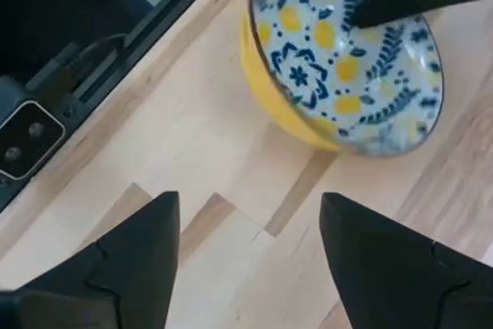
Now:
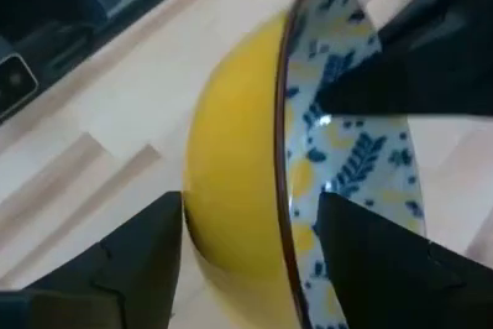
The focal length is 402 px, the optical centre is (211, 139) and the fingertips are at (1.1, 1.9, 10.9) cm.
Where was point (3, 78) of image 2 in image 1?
[19, 132]
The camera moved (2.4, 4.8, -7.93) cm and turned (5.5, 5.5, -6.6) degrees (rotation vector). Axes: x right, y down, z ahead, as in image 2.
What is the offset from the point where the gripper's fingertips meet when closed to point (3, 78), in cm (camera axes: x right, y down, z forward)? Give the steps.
Match in image 1: (19, 132)
Lens distortion: small
Without the rotation = (19, 132) rotated by (-5.5, -5.5, 6.6) degrees = (-31, 146)
Disparity in y = 146 − 78 = 68 px
Pixels from centre = 146 − 139 = 7 px
Depth = (focal length × move down − pixels from centre × move ahead) / disparity = (402 × 4.8 − 7 × (-7.93)) / 68 = (1929.6 − (-55.51)) / 68 = 1985.11 / 68 = 29.2 cm
Right of the camera = (x − centre x) × depth / focal length = (3 − 211) × 29.2 / 402 = -15.1 cm
Down from the camera = (y − centre y) × depth / focal length = (78 − 139) × 29.2 / 402 = -4.4 cm
From the fingertips = (right, down, depth) − fingertips = (-15.1, -4.4, 29.2) − (1.1, 1.9, 10.9) = (-16.2, -6.3, 18.3) cm
Between the fingers? no
